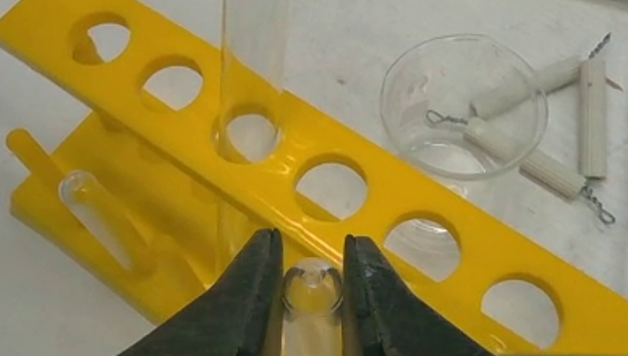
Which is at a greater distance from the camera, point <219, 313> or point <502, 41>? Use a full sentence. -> Of point <219, 313> and point <502, 41>, the one farther from the camera is point <502, 41>.
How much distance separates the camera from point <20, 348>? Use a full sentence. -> The picture puts point <20, 348> at a depth of 0.282m.
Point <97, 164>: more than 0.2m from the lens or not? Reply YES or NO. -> YES
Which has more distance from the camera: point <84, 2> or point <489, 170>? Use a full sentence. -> Of the two, point <489, 170> and point <84, 2>, the farther is point <489, 170>.
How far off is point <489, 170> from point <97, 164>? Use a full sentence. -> The distance separating point <97, 164> and point <489, 170> is roughly 0.167m.
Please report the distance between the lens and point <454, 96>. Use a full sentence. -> Relative to the camera, point <454, 96> sits at a depth of 0.321m.
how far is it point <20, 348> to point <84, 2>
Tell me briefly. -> Straight-line distance, point <20, 348> to point <84, 2>: 0.140m.
